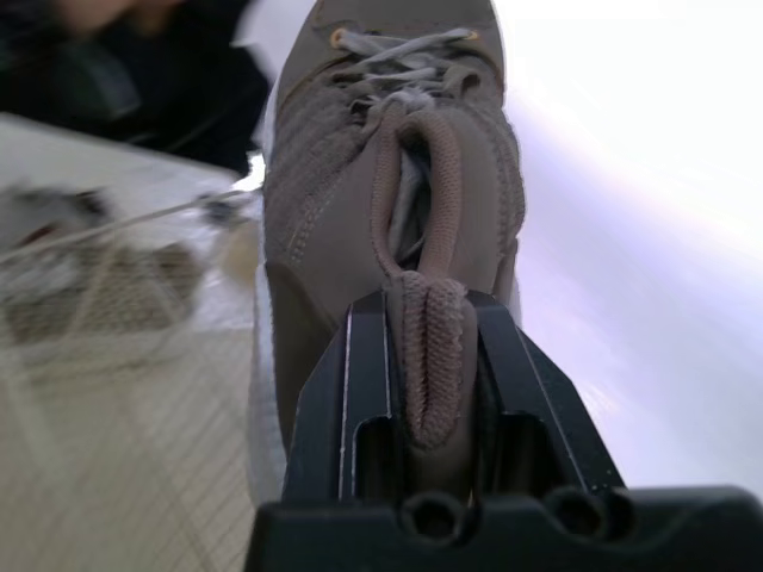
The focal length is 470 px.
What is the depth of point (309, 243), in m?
0.110
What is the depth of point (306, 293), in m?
0.105
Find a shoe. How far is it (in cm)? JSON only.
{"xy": [394, 185], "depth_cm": 10.7}
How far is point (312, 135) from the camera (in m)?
0.136
